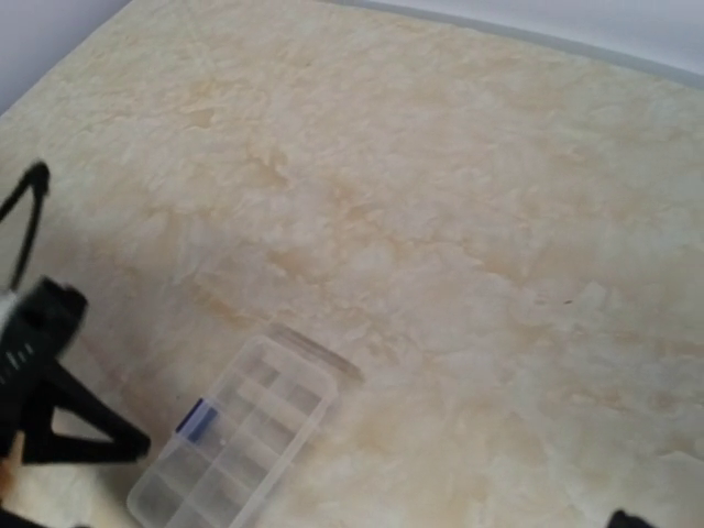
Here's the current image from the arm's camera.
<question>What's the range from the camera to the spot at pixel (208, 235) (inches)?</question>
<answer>16.5 in, roughly.</answer>
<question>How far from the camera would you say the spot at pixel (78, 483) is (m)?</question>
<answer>0.330 m from the camera.</answer>
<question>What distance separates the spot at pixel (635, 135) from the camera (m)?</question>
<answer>About 0.365 m.</answer>
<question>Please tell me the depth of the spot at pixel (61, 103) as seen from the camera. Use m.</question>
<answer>I'd say 0.609 m.</answer>
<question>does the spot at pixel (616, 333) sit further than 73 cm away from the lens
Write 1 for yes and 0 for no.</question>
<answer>0</answer>
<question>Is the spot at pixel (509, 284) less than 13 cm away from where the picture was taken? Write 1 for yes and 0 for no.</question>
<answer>0</answer>
